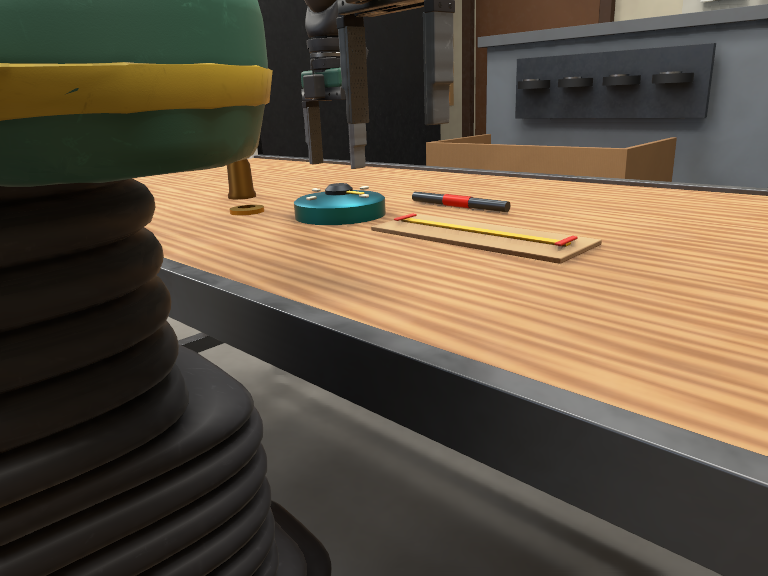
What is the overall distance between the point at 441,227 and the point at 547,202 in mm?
316

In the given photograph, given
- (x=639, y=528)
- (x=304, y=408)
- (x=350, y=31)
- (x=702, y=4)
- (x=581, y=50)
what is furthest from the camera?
(x=702, y=4)

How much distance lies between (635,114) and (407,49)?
2025mm

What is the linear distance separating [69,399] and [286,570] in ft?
1.16

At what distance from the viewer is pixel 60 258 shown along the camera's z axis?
0.36 meters

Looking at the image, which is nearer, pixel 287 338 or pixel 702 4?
pixel 287 338

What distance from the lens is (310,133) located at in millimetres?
1023

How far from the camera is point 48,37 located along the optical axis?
22.9 centimetres

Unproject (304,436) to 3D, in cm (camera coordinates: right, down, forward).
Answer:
(-26.3, 49.1, 193.1)

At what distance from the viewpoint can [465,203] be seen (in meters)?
1.10

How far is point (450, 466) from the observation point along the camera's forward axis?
1.74 metres

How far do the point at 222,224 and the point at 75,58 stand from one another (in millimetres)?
849

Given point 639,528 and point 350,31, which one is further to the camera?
point 350,31

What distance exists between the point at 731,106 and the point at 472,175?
8.535 feet

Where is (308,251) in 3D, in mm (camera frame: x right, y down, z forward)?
(-110, -53, 855)

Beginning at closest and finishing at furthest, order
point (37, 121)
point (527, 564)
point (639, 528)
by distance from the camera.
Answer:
1. point (37, 121)
2. point (639, 528)
3. point (527, 564)

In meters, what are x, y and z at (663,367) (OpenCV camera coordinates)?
(0.221, 0.063, 0.463)

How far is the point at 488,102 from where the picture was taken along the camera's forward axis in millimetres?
4394

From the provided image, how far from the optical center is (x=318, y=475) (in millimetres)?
1730

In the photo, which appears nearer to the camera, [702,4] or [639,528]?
[639,528]

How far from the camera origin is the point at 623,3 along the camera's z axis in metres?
4.96

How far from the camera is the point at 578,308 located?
59.3 centimetres

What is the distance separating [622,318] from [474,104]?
6038 millimetres
